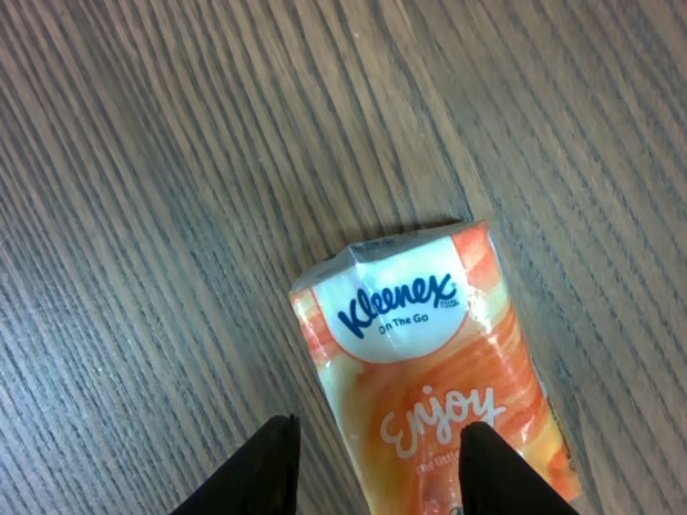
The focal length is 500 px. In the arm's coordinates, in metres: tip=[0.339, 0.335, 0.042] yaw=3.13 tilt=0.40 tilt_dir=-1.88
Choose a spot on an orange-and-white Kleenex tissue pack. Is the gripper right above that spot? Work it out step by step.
Orange-and-white Kleenex tissue pack: pixel (404, 308)
Spot straight below the gripper: (369, 408)
Error right in the picture ≈ 0.008 m
Error up in the picture ≈ 0.023 m
Picture right, in the arm's axes = (cos(yaw), sin(yaw)) = (cos(3.13), sin(3.13)) = (-1.000, 0.012)
Picture up, in the arm's axes = (-sin(yaw), cos(yaw)) = (-0.012, -1.000)
Move = error right × picture right + error up × picture up = 0.008 × (-1.000, 0.012) + 0.023 × (-0.012, -1.000) = (-0.008, -0.023) m
New position = tip + move = (0.339, 0.335) + (-0.008, -0.023) = (0.331, 0.312) m
Length of the move = √((-0.008)² + (-0.023)²) = 0.024 m
Lined up (within 0.02 m)? 0.024 ≥ 0.02, so no
